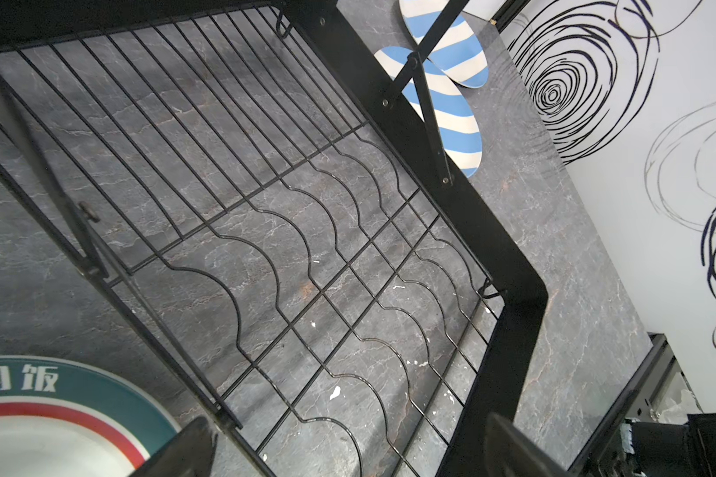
[request] Please say if the black grid wall basket at x=206, y=141 is on the left or right of the tool.
[reply] left
[request] lateral delta fingertips to the plate at x=45, y=428
Measure in inches. Round it. Just the number. Use signs: + is right.
[reply] -6
[request] In gripper-forward terms, how far away is the black grid wall basket at x=206, y=141 from the tips in inches? Round it. Just the number.
[reply] 8
[request] Advance the TCP 2 in along its approach direction: would it remain short of the plate at x=45, y=428? True or false?
[reply] False
